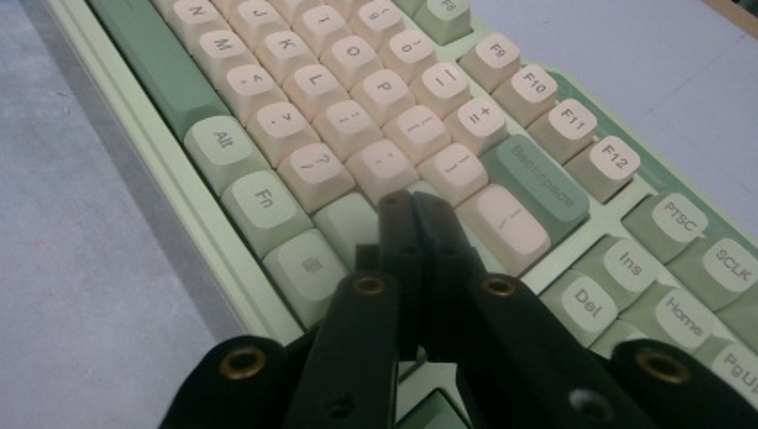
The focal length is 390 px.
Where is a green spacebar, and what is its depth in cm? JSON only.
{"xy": [188, 102], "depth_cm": 11.8}
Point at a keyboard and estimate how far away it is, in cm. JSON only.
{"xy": [301, 106], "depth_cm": 12.9}
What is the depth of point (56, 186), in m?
0.13
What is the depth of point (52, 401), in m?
0.10
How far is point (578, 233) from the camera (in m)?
0.12
